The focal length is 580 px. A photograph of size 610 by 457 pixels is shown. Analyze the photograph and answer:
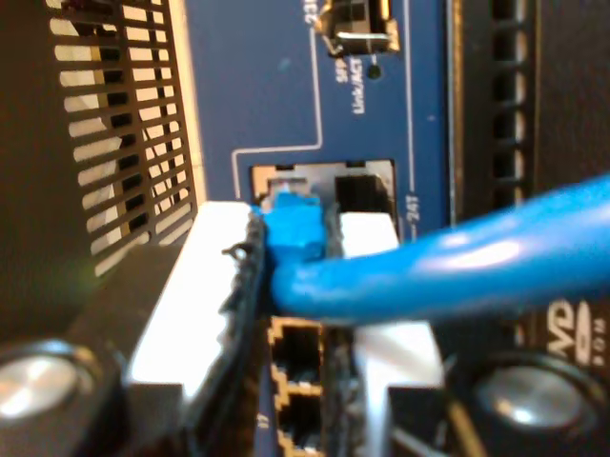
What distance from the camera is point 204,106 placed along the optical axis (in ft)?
0.34

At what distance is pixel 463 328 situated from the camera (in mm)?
74

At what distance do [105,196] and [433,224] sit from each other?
0.31 meters

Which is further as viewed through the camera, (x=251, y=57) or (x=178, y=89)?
(x=178, y=89)

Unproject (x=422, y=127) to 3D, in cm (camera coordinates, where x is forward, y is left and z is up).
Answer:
(9.9, -1.9, 1.7)

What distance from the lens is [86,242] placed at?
35.2 centimetres

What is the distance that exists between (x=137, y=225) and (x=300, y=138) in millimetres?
341

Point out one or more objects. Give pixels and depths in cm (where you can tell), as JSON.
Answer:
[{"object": "cable", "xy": [457, 263]}, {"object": "switch port", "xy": [318, 186], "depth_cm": 10.5}]

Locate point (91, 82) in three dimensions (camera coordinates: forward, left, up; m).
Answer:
(0.360, 0.135, 0.089)

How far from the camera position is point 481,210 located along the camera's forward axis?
0.306ft

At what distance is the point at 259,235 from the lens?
0.09 meters

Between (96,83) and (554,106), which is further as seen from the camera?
(96,83)

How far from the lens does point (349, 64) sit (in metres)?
0.10

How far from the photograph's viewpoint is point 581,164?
8.7 cm

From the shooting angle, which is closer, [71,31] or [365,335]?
[365,335]

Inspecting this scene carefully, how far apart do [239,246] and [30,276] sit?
25.4cm

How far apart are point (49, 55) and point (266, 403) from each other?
269 mm

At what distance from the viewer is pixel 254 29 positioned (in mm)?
99
